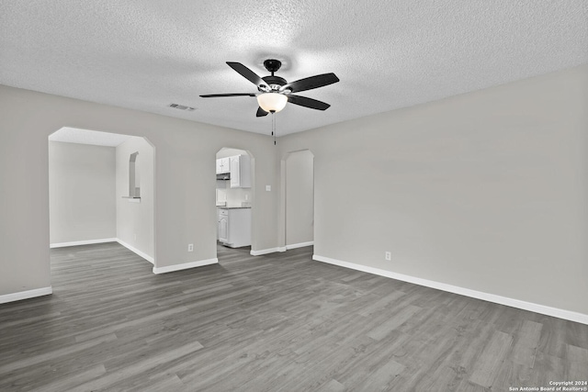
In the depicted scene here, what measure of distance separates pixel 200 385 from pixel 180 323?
39.4 inches

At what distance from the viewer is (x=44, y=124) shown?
3.38 m

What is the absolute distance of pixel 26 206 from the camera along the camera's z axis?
329 cm

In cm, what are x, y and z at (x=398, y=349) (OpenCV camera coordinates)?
(85, 125, 225)

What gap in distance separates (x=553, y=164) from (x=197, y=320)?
394 centimetres

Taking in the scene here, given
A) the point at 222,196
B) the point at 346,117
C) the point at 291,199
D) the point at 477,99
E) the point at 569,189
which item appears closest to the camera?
the point at 569,189

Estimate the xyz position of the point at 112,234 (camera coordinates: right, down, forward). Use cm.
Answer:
(-482, 103, 731)

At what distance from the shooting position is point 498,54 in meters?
2.46

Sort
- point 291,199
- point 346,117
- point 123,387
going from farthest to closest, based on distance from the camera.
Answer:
point 291,199 > point 346,117 > point 123,387

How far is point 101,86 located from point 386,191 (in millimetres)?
3955

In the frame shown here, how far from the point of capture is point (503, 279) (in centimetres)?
312

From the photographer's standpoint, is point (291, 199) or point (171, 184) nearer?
point (171, 184)

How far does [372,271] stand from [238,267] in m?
2.23

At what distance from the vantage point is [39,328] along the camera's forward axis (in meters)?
2.59

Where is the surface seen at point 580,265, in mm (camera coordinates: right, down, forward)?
(2786, 680, 2676)

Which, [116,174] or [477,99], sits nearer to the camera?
[477,99]

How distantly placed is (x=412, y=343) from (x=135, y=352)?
2.27 meters

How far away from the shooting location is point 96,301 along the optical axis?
10.6 feet

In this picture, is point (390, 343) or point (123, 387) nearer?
point (123, 387)

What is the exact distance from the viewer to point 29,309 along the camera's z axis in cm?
299

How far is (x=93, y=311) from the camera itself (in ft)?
9.70

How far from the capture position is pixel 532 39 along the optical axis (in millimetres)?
2217

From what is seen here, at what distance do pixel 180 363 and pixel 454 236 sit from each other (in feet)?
10.8
